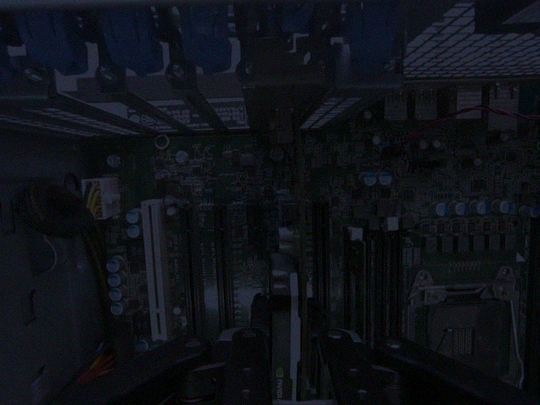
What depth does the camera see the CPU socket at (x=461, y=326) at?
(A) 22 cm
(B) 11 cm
(A) 22 cm
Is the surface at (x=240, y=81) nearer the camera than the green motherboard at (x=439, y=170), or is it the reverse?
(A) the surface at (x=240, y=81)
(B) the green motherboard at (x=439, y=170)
(A) the surface at (x=240, y=81)
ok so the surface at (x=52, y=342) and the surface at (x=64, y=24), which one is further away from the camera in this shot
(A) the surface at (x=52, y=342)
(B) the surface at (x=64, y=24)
(A) the surface at (x=52, y=342)
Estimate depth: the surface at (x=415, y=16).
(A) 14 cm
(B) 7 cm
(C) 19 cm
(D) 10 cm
(D) 10 cm
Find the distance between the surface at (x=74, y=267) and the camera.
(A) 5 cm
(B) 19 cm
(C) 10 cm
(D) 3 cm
(B) 19 cm
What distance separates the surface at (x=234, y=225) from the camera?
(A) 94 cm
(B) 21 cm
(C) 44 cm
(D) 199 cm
(B) 21 cm
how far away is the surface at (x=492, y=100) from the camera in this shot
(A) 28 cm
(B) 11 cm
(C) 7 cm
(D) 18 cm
(D) 18 cm
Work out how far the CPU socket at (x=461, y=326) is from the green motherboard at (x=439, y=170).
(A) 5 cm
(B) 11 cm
(B) 11 cm
